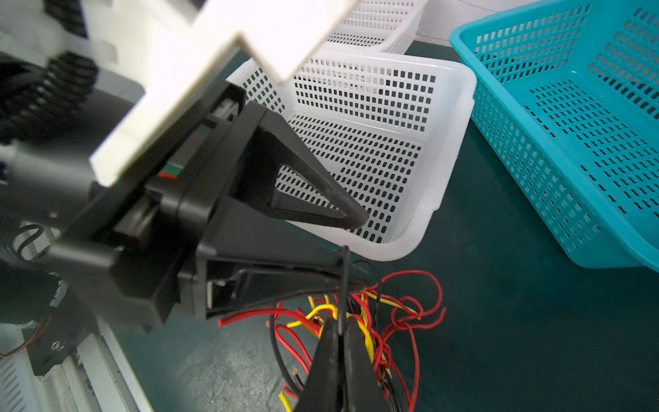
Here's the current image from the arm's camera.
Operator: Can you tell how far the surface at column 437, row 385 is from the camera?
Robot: About 22.6 cm.
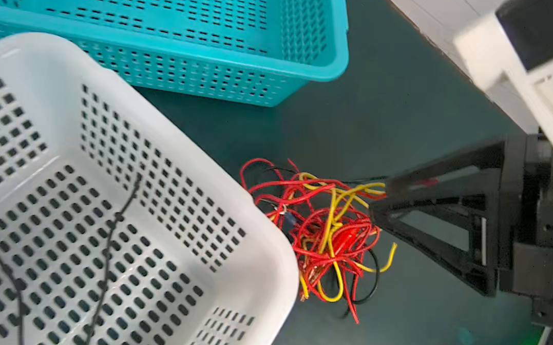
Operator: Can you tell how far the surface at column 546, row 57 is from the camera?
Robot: About 15.5 cm.
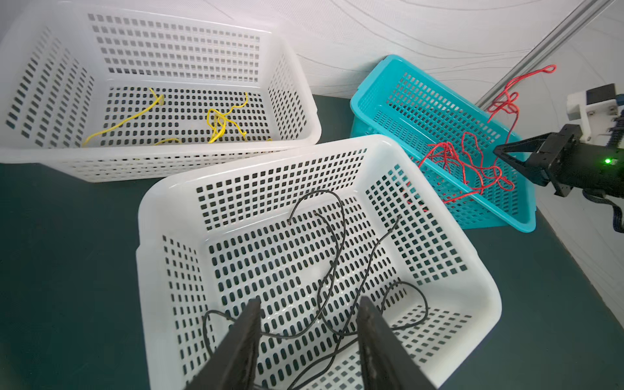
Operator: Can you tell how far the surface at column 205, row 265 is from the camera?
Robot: About 27.9 cm.
